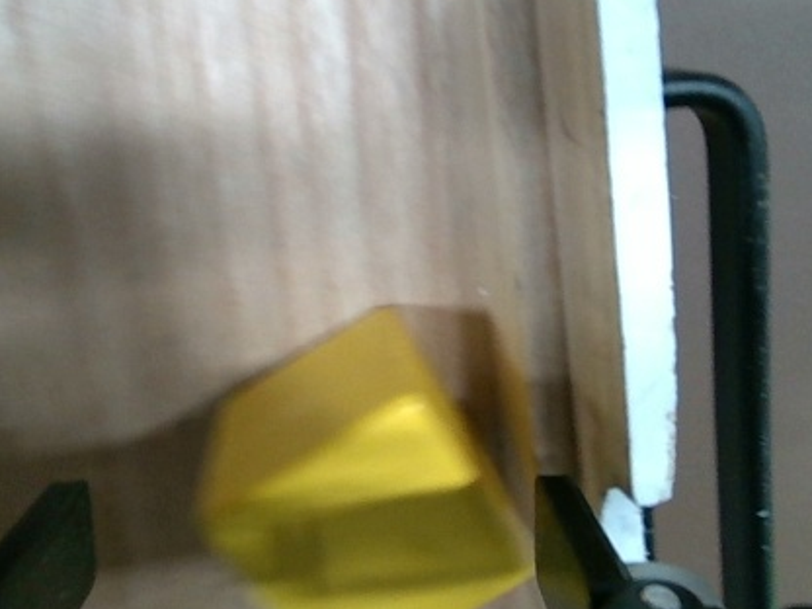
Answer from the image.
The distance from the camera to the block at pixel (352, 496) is 15 cm.
